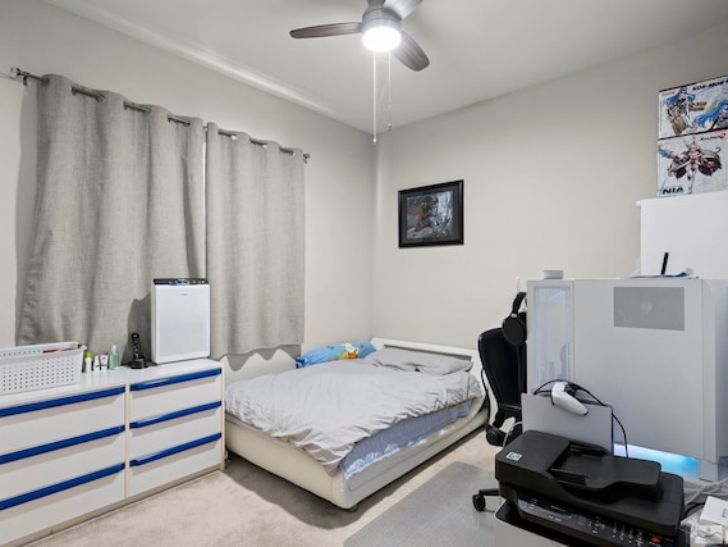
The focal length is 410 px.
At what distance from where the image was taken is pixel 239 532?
2071 mm

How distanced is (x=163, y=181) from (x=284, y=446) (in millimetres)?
1931

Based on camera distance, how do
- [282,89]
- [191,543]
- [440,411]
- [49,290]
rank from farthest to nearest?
[282,89]
[440,411]
[49,290]
[191,543]

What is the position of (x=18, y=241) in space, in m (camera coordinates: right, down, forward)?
(-1.96, -0.18, 2.30)

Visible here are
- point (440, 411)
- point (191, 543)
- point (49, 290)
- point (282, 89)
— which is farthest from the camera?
point (282, 89)

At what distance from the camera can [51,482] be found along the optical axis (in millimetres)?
2011

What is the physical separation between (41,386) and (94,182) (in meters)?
1.23

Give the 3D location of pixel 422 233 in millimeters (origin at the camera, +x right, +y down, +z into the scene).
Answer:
(600, -405, 4157)

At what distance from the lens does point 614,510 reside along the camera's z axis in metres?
0.91

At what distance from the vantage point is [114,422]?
87.3 inches

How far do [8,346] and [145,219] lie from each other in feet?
3.43

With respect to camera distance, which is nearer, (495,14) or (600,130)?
(495,14)

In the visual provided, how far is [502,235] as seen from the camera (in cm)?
361

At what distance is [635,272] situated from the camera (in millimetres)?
2896

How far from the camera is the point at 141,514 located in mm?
2211

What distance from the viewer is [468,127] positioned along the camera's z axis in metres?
3.82

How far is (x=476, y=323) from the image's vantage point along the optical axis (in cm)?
375

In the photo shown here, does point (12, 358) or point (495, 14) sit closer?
point (12, 358)

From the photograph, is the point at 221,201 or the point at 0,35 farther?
the point at 221,201

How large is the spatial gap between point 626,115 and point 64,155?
12.3 ft

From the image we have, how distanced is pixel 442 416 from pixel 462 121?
8.76ft

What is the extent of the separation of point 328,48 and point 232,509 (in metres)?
3.01

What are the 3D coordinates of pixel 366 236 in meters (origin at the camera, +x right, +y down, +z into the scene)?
(0.03, -0.42, 4.55)
